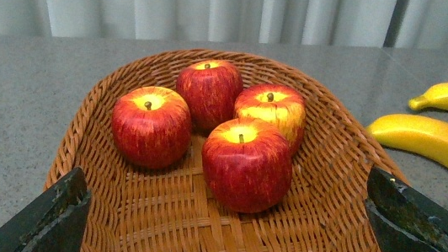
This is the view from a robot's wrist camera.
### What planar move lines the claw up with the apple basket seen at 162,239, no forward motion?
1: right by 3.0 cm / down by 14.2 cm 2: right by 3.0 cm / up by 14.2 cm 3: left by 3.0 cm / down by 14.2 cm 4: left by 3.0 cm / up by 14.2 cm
3

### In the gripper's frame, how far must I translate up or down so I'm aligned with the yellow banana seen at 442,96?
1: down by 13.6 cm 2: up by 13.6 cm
1

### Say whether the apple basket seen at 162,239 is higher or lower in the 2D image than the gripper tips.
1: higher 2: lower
2

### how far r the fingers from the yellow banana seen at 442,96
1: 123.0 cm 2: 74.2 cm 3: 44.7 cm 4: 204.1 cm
3

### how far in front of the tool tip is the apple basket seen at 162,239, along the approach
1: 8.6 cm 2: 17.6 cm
1

